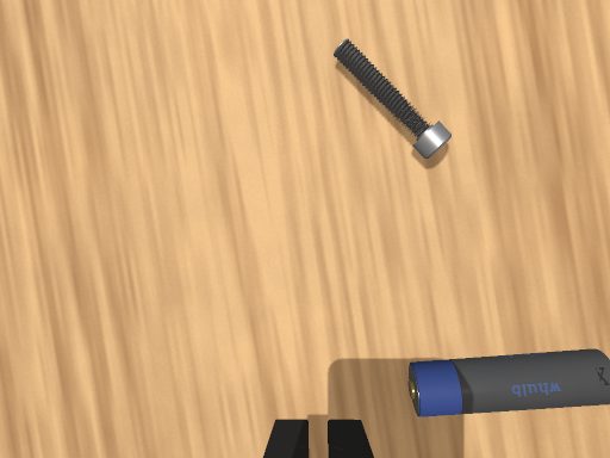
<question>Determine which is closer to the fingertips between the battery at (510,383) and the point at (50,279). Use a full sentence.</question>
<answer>The fingertips lie closer to one of the battery at (510,383) and the point at (50,279): the battery at (510,383).</answer>
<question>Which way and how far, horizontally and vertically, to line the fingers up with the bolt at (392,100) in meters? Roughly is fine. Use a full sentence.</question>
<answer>Pointing the fingers straight at the bolt at (392,100) calls for a shift of 0.03m right and 0.10m up.</answer>
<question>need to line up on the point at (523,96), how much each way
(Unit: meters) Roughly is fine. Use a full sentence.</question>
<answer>To face the point at (523,96) head-on, the hand should translate 0.08m right and 0.10m up.</answer>
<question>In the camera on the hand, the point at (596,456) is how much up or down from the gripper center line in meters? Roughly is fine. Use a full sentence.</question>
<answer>The vertical component of the point at (596,456)'s offset from the gripper axis, in the wrist image, is 0.03m down.</answer>
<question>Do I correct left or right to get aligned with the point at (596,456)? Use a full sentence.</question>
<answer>Relative to the gripper, the point at (596,456) is on the right.</answer>
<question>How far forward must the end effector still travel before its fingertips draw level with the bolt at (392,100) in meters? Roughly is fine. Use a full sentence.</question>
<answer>The forward offset of the bolt at (392,100) from the gripper's fingertips along the tool axis is 0.05m.</answer>
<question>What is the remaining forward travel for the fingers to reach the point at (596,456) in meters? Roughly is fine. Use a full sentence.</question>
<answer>Along where the gripper points, the separation between its tips and the point at (596,456) is 0.04m.</answer>
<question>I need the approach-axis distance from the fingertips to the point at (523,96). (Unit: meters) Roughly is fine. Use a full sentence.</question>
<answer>Measured along the approach axis, the fingertips are short of the point at (523,96) by 0.06m.</answer>
